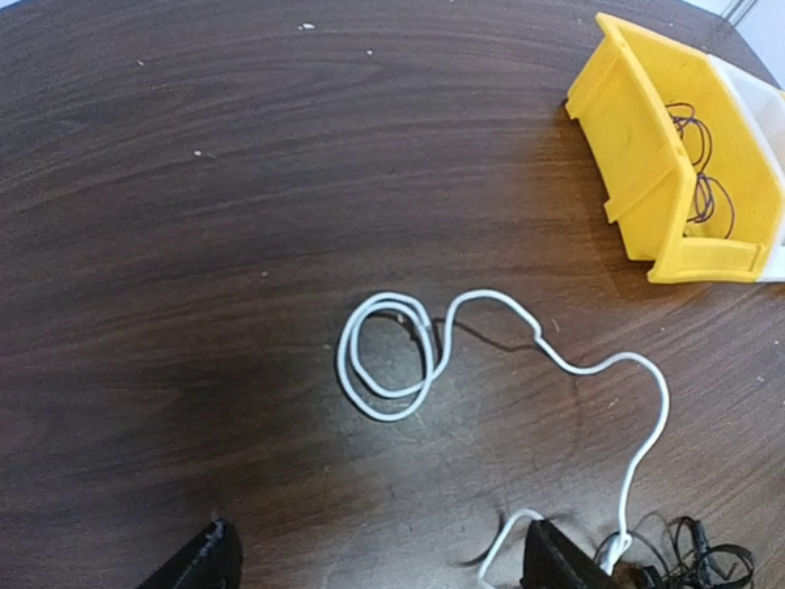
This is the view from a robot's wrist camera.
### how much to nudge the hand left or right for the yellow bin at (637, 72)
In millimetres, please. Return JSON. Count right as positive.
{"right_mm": 153}

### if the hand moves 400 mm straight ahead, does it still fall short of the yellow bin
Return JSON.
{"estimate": false}

